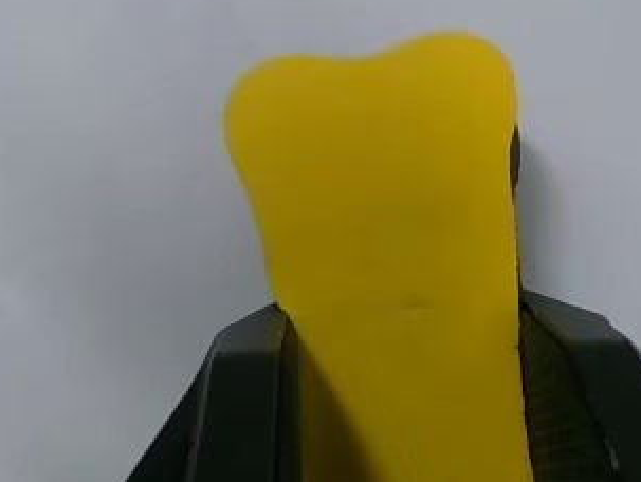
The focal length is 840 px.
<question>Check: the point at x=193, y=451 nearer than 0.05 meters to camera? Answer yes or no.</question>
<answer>no</answer>
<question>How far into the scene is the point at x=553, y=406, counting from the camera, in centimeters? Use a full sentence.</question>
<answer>The range from the camera to the point at x=553, y=406 is 8.1 centimeters.</answer>
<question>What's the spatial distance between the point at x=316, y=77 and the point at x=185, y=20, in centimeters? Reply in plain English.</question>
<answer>Straight-line distance, the point at x=316, y=77 to the point at x=185, y=20: 4.9 centimeters.</answer>
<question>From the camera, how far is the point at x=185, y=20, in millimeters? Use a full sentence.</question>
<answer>In camera coordinates, the point at x=185, y=20 has a depth of 142 millimeters.</answer>
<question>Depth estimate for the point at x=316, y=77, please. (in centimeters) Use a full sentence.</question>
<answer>Along the camera's viewing axis, the point at x=316, y=77 is 10.2 centimeters out.</answer>
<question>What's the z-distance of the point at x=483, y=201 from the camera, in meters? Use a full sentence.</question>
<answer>The depth of the point at x=483, y=201 is 0.094 meters.</answer>
